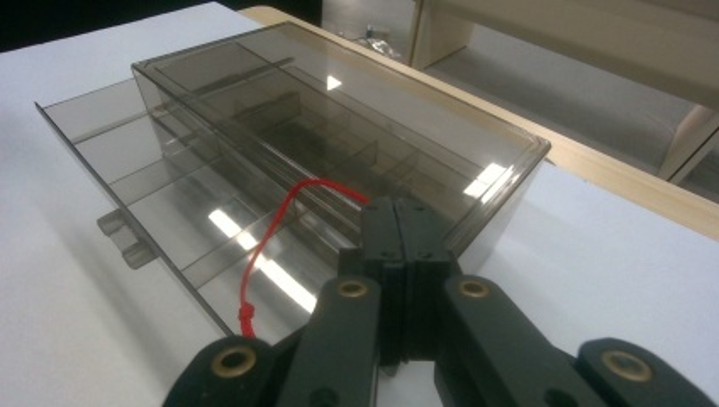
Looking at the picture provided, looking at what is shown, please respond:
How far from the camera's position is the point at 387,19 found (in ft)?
7.399

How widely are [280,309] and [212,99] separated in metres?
0.142

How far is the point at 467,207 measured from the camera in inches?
6.71

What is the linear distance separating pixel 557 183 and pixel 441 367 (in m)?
0.329

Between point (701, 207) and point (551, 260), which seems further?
point (701, 207)

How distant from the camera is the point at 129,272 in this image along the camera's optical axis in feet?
0.827

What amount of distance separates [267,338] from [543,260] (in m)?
0.213

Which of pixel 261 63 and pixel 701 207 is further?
pixel 701 207

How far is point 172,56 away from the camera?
9.75 inches

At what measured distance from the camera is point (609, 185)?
0.391m

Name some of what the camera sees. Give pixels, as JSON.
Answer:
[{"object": "thin red string", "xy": [273, 224]}]

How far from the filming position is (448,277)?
0.260ft

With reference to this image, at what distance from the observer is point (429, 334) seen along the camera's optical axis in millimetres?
80

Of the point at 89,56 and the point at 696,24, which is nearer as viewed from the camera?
the point at 89,56

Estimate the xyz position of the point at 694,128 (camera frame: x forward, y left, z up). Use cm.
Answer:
(141.0, -129.2, 28.9)

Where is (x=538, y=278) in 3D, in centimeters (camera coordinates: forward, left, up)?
(27.4, -13.4, -5.7)

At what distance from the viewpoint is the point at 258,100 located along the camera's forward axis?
25.1cm

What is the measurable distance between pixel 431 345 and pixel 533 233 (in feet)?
0.852
